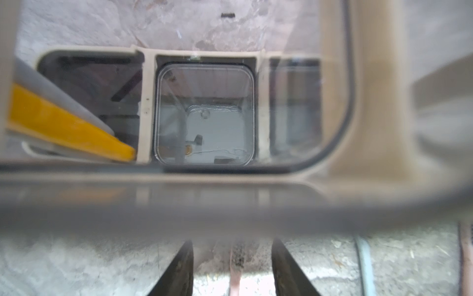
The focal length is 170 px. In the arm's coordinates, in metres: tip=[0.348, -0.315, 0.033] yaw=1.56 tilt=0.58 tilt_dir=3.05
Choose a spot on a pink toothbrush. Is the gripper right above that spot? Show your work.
Pink toothbrush: pixel (234, 278)
Going straight down, the gripper lands at: (231, 232)
Offset right in the picture ≈ 0.002 m
Offset up in the picture ≈ -0.028 m
Picture right, in the arm's axes = (cos(yaw), sin(yaw)) = (cos(1.56), sin(1.56)) = (0.011, 1.000)
Picture up, in the arm's axes = (-sin(yaw), cos(yaw)) = (-1.000, 0.011)
Move = offset right × picture right + offset up × picture up = 0.002 × (0.011, 1.000) + (-0.028) × (-1.000, 0.011) = (0.028, 0.002) m
Target = tip + move = (0.348, -0.315) + (0.028, 0.002) = (0.376, -0.313) m
Length of the move = √(0.028² + 0.002²) = 0.028 m
Lined up (within 0.02 m)? 0.028 ≥ 0.02, so no
